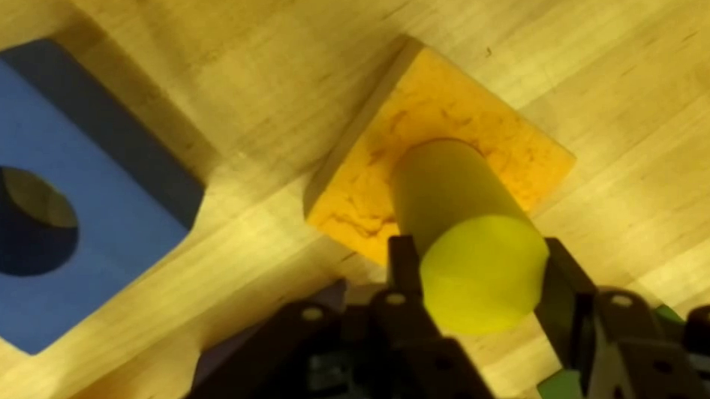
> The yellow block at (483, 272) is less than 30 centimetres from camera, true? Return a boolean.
true
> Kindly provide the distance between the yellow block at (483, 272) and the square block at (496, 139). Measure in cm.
Best guess: 5.9 centimetres.
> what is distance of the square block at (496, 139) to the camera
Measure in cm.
Roughly 19.3 centimetres.
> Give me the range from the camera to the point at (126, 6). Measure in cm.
Roughly 18.7 centimetres from the viewpoint.
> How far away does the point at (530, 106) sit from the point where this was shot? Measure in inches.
Close to 8.3 inches.
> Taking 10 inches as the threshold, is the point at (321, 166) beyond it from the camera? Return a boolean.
false
